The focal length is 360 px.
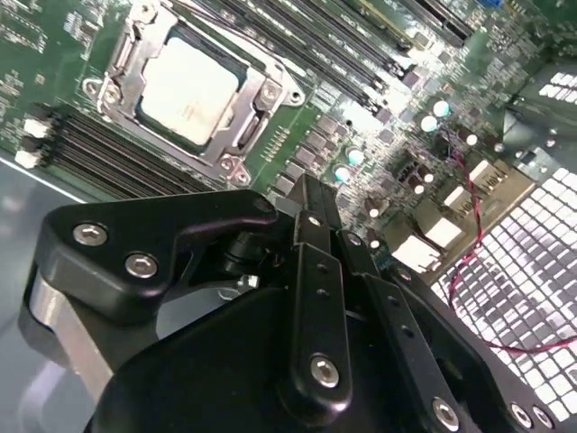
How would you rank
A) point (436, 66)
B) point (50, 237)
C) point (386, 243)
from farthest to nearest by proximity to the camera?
point (386, 243) > point (436, 66) > point (50, 237)

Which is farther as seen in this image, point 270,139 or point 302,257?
point 270,139

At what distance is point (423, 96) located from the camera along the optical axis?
0.618ft

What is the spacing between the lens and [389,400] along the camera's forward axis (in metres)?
0.073

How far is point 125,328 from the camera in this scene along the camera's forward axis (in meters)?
0.069

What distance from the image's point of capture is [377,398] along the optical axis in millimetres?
72

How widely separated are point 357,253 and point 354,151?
9.0 cm

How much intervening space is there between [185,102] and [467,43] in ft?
0.478

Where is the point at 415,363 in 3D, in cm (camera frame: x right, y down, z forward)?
(2.7, 3.2, 7.5)

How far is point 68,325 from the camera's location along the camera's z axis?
0.069 m

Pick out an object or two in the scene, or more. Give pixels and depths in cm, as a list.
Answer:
- socket (254,116): 19.1 cm

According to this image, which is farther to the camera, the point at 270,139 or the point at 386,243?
the point at 386,243

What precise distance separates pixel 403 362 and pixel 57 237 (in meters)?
0.073

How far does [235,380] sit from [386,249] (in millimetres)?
185

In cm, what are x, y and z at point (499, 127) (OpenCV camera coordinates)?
(11.6, -4.7, 19.4)

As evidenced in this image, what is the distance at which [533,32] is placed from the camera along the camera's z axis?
0.562ft

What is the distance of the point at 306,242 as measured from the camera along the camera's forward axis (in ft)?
0.349

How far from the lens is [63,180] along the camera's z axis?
0.217 meters
